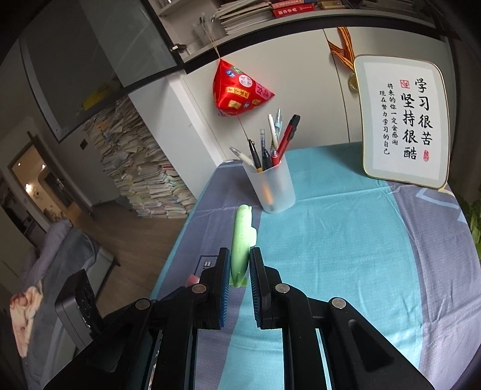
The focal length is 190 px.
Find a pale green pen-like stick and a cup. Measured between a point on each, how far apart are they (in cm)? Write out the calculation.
Pale green pen-like stick: at (242, 237), depth ~ 12.8 cm
Cup: at (275, 187), depth ~ 29.5 cm
Gap across the image ~ 7.6 cm
Depth gap = 29.5 - 12.8 = 16.7 cm
Distance = sqrt(gap across the image**2 + depth gap**2) = sqrt(7.6**2 + 16.7**2) = 18.3 cm
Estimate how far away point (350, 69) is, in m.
0.376
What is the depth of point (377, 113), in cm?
23.3
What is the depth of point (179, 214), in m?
1.344
